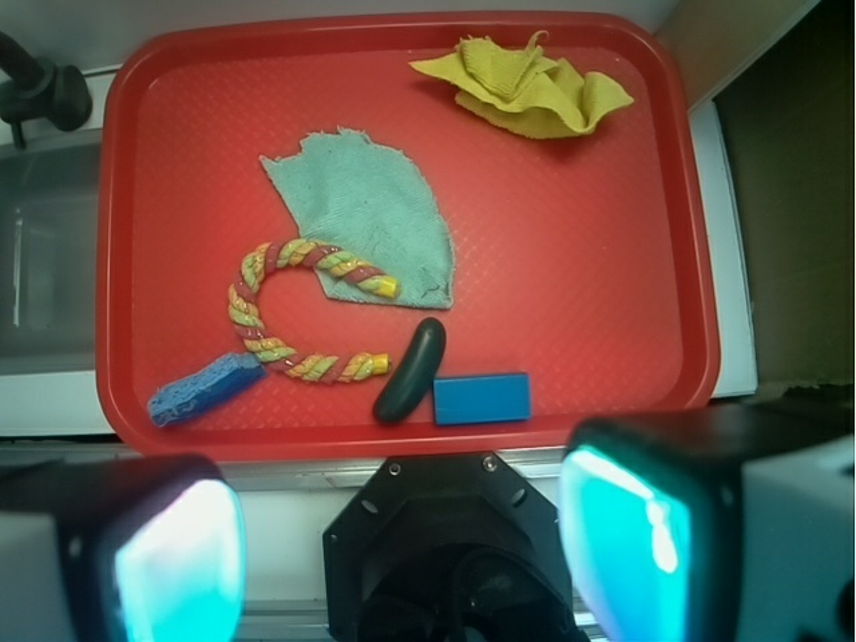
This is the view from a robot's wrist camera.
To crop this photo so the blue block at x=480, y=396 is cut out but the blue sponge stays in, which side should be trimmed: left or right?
right

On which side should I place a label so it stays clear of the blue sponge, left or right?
right

